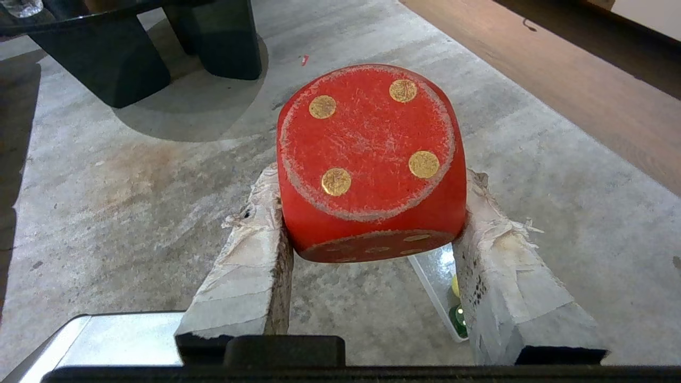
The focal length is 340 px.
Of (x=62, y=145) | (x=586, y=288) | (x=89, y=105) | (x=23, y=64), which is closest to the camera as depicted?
(x=586, y=288)

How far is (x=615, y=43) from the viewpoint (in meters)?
1.137

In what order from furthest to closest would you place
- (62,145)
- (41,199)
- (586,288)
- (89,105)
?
1. (89,105)
2. (62,145)
3. (41,199)
4. (586,288)

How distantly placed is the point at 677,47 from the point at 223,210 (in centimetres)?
148.7

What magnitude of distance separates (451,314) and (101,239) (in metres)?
0.880

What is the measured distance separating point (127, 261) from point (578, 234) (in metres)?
1.060

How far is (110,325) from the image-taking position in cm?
48.5

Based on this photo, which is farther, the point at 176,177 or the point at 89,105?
the point at 89,105

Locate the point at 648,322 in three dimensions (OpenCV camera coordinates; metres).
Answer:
(0.581, 0.243, 0.633)

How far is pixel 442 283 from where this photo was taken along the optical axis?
0.718m

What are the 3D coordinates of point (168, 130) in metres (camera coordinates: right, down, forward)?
(-0.564, -0.208, 1.119)

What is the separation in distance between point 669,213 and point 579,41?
71.1 centimetres

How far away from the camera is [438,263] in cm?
74.6

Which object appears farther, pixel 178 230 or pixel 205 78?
pixel 205 78

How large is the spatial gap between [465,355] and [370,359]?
17.7 cm

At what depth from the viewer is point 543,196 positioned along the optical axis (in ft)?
2.680

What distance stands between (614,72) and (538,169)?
0.518 meters

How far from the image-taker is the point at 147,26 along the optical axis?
5.098ft

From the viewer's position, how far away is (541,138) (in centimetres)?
92.6

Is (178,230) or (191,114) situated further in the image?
(191,114)

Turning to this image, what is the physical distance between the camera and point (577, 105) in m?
0.990

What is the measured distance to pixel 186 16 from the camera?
106.7 cm

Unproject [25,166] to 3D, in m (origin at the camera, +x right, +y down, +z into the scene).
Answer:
(-1.018, -0.088, 1.097)
